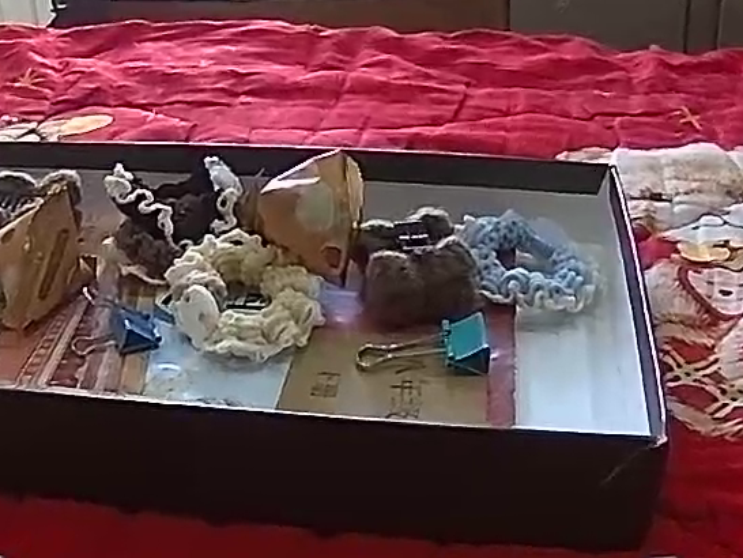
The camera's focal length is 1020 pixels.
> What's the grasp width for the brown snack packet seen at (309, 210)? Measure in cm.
3.9
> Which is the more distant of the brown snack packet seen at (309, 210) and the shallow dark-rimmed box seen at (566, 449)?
brown snack packet
